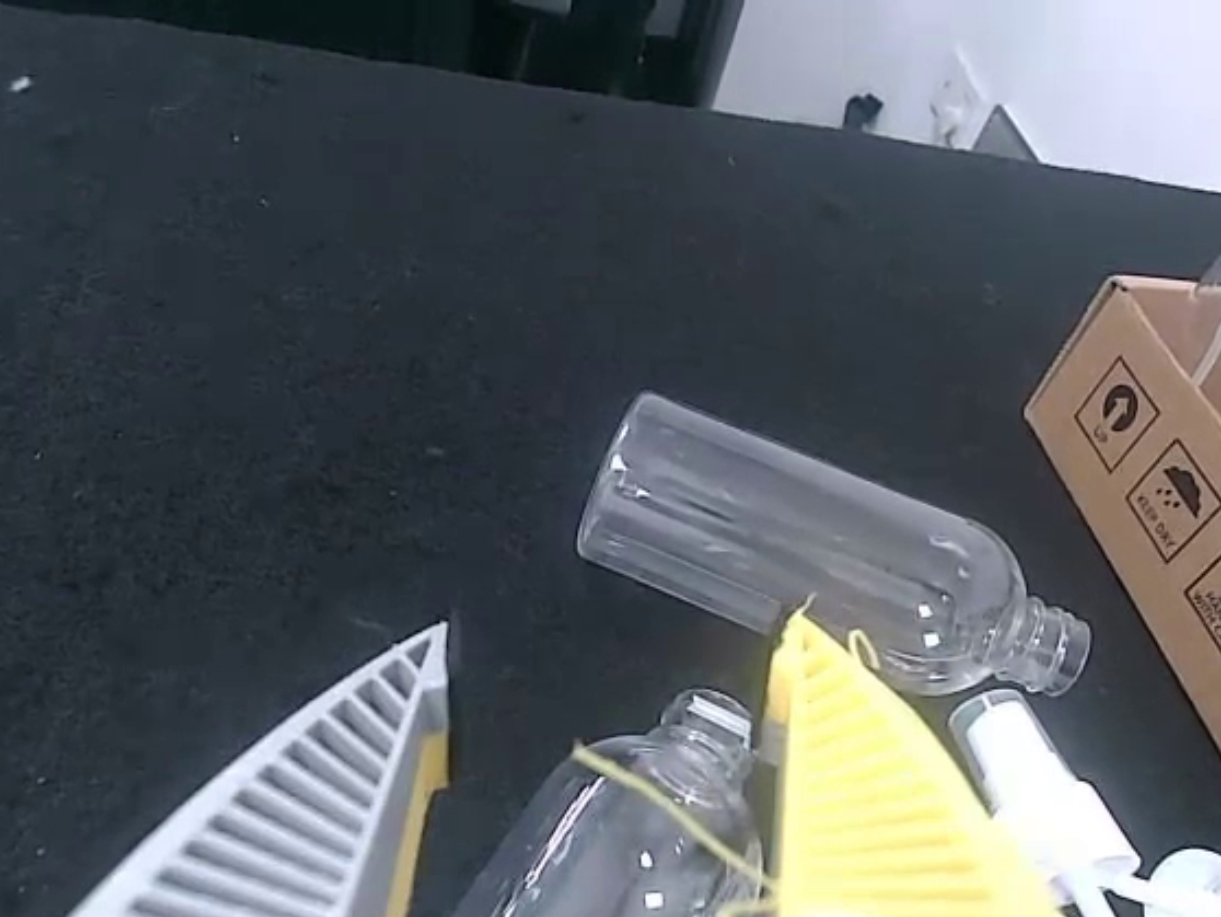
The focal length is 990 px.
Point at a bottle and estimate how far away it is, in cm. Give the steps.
Location: (716, 515)
Edges: (599, 471), (1081, 663)
Size in pixels = √((1081 − 599)² + (663 − 471)²) = 519 px
Real size ≈ 11.6 cm
Distance from the camera = focal length × real size ÷ size in pixels = 990 × 11.6 ÷ 519 = 22.1 cm
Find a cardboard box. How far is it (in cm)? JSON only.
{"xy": [1193, 524], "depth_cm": 25.7}
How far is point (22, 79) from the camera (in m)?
0.36
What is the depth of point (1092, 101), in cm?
118.0
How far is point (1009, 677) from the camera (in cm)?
23.2
